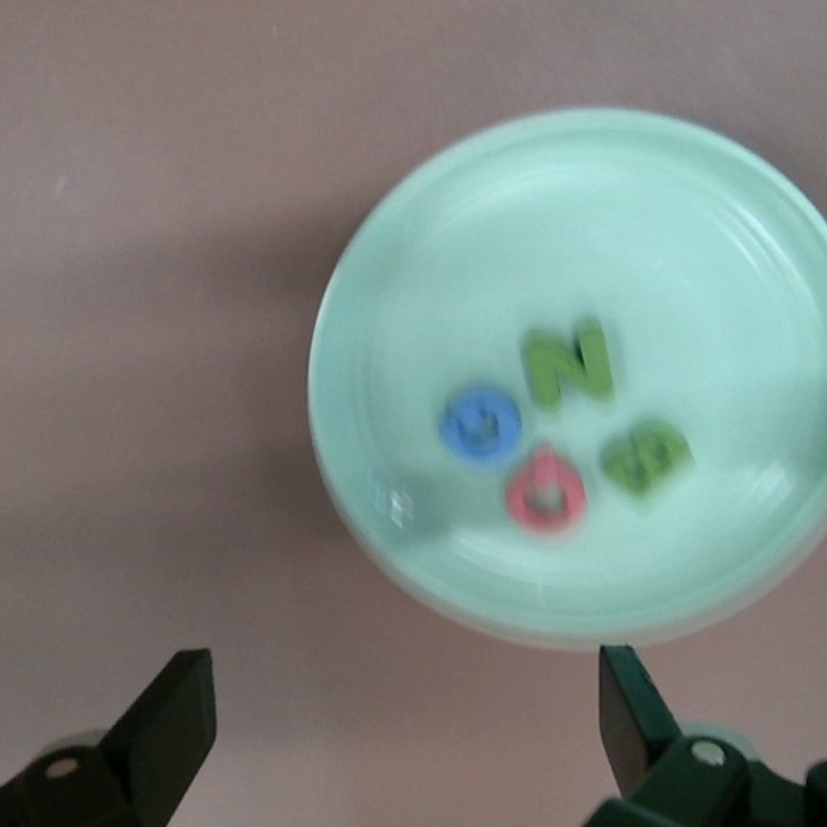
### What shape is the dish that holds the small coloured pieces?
The dish is round.

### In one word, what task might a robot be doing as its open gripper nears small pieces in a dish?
Picking

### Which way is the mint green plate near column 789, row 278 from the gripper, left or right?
right

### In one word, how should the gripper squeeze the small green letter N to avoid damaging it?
Gently

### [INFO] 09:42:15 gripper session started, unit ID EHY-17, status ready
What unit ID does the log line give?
The unit ID is EHY-17.

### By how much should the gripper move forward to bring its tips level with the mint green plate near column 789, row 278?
7.9 cm

